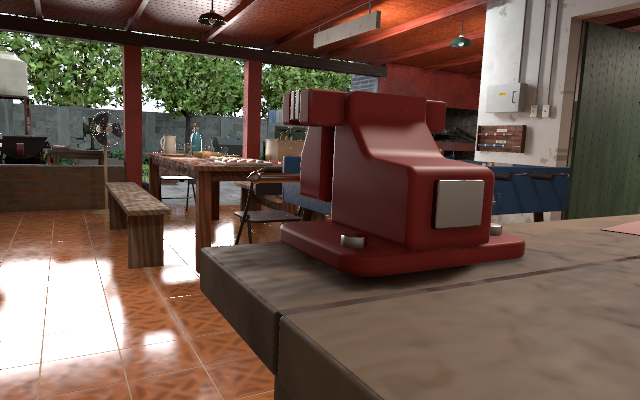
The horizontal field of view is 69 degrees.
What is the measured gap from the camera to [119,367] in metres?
1.922

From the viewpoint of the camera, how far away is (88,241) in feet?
13.412

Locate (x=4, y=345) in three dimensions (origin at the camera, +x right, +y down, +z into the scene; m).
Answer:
(-1.409, 0.650, 2.075)

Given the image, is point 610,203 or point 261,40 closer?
point 610,203

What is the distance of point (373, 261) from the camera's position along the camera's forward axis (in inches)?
11.48

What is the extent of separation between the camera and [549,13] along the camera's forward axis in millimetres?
4095

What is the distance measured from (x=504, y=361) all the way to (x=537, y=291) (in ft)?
0.360

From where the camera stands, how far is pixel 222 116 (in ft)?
51.600

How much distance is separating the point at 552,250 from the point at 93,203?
614.6 cm

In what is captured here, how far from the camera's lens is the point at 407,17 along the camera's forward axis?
16.984 feet

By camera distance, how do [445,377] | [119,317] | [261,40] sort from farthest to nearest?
1. [261,40]
2. [119,317]
3. [445,377]

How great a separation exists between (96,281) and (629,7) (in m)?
4.384

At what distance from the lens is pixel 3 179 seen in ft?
17.314

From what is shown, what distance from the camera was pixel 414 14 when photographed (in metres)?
5.064

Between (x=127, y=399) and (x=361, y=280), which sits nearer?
(x=361, y=280)

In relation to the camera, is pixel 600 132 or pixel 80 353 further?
pixel 600 132

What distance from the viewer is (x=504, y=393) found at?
162 mm

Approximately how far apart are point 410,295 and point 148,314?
8.202 feet

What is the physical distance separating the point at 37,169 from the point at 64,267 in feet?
8.970

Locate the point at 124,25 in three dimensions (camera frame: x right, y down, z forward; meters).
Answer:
(-2.418, -2.158, 5.746)

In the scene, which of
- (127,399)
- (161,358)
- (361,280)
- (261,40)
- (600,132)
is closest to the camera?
(361,280)

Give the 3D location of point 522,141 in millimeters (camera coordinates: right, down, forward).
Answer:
(1883, -544, 4321)

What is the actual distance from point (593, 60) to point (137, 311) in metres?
4.162
